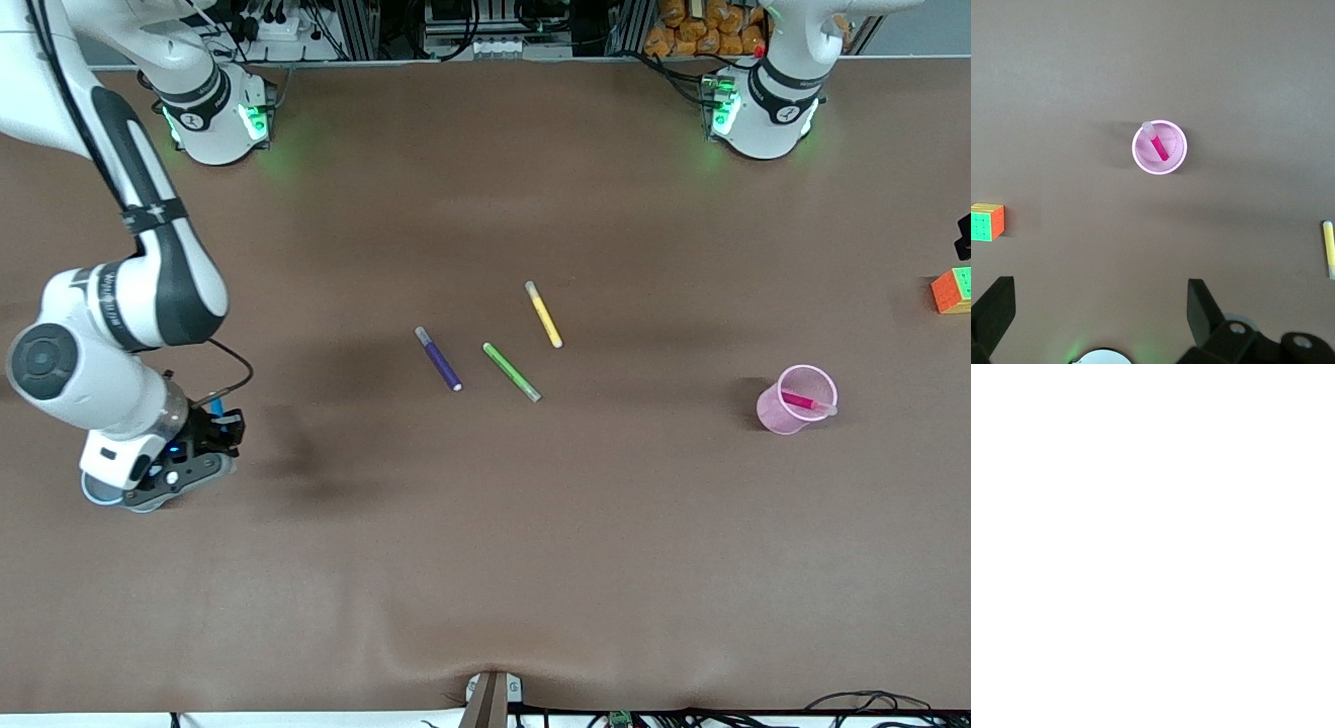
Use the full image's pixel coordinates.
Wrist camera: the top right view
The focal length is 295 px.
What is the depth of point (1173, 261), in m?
0.629
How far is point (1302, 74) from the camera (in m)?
0.529
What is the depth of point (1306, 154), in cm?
56.2
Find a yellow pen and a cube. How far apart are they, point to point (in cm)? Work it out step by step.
Yellow pen: pixel (1328, 249), depth ≈ 59.6 cm
Cube: pixel (983, 222), depth ≈ 57.0 cm
Offset in the image plane ≈ 69.6 cm
Depth offset = 59.6 − 57.0 = 2.6 cm
Straight-line distance = √(offset in the image plane² + depth offset²) = √(69.6² + 2.6²) = 69.6 cm
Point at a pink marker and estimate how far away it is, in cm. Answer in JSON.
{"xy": [1155, 143], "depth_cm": 50.2}
